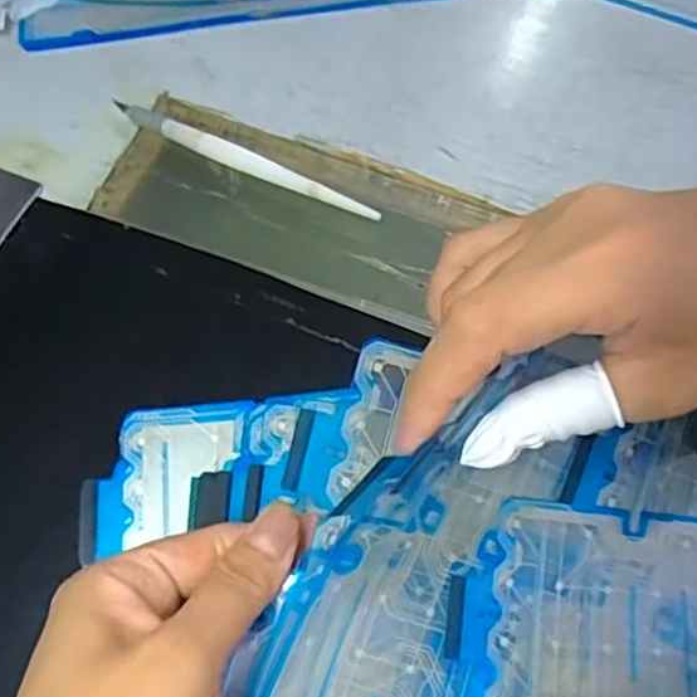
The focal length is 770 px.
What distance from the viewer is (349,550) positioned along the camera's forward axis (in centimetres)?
22.7

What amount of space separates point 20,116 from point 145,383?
16.2 centimetres

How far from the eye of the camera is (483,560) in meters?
0.251

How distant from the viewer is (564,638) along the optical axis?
251mm

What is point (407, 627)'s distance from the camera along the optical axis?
0.242 m

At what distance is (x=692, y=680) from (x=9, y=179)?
351mm

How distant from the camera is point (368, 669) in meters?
0.238

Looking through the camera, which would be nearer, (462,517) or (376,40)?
(462,517)

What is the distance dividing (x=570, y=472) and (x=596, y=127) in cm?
19.3

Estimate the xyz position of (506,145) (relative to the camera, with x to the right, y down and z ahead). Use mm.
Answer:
(75, -97, 373)

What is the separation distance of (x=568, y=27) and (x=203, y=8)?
0.620ft

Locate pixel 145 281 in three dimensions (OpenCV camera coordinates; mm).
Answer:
(-89, -29, 334)

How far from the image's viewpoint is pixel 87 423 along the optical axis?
311mm

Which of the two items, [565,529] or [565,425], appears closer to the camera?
[565,425]

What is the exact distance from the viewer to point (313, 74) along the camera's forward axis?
15.40 inches

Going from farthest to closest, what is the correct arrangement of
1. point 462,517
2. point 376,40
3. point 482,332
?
point 376,40
point 462,517
point 482,332

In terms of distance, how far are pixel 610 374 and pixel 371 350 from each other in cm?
7.3

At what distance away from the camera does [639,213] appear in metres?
0.197

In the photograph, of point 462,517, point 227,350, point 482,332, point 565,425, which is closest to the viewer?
point 482,332

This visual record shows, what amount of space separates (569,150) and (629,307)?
0.675 ft

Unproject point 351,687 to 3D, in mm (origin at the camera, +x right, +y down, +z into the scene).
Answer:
(1, 106, 236)

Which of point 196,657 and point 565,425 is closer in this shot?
point 196,657

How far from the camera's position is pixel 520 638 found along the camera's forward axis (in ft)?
0.810
